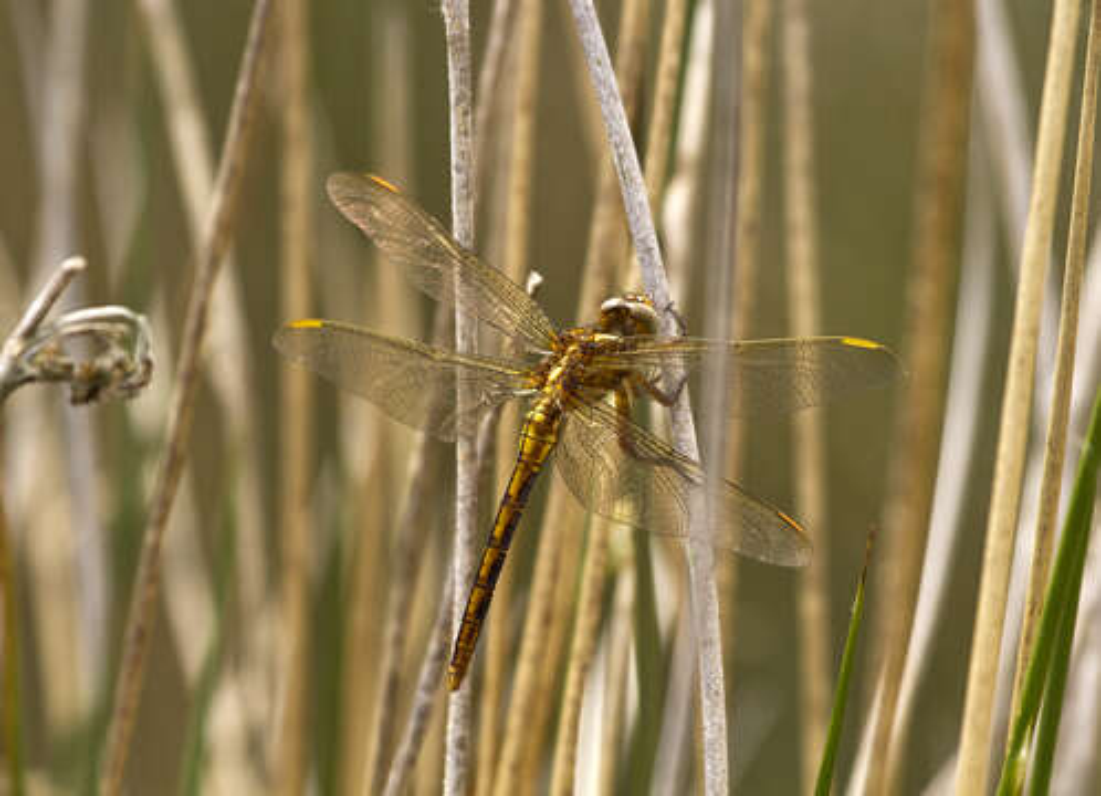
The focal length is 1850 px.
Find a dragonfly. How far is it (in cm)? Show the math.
Position in the image: (567, 394)
Edge pixels: (288, 323), (810, 545)
Span in pixels = √((810 - 288)² + (545 - 323)²) = 567 px
True span ≈ 5.5 cm
Distance from the camera = focal length × true span / span in pixels = 1850 × 5.5 / 567 = 17.9 cm
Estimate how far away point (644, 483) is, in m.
0.176
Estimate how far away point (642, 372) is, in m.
0.179
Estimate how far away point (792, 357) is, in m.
0.172
